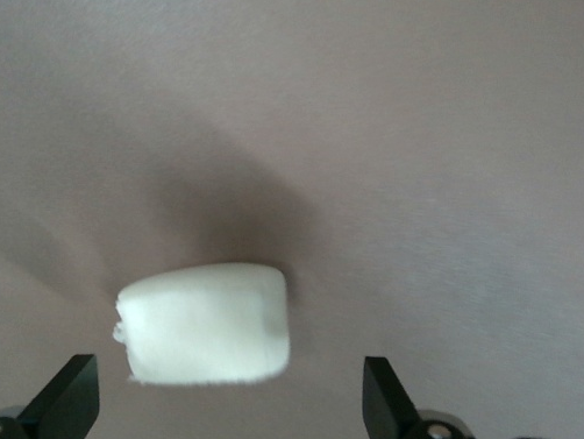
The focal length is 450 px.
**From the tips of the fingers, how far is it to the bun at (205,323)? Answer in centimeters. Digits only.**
2.3

